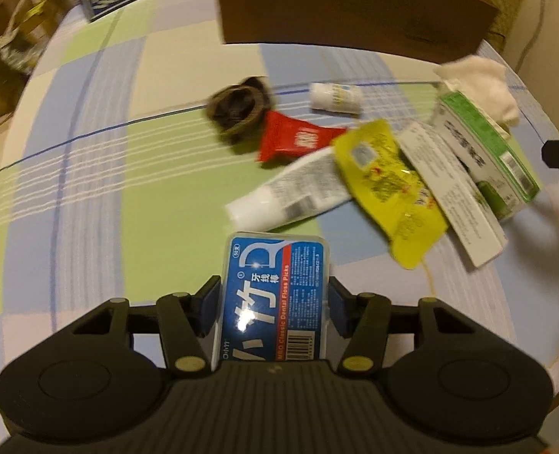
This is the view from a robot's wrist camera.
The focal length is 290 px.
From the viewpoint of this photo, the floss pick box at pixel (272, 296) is 13.5 centimetres away.
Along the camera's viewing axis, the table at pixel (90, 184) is 21.5 centimetres out.
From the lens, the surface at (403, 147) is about 21.7 centimetres away.
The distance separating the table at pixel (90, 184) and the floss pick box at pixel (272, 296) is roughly 19.7 centimetres.
